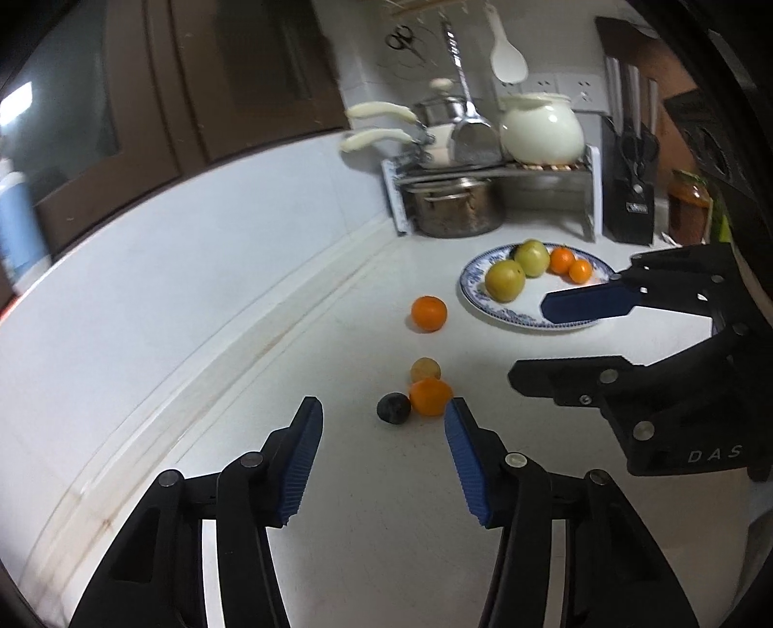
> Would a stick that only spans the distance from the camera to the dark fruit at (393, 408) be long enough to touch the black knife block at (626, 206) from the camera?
no
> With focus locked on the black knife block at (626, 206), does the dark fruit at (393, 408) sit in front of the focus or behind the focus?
in front of the focus
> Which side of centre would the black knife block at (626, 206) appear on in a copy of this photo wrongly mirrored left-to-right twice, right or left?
right
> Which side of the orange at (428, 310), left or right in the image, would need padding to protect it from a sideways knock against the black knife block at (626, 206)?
right
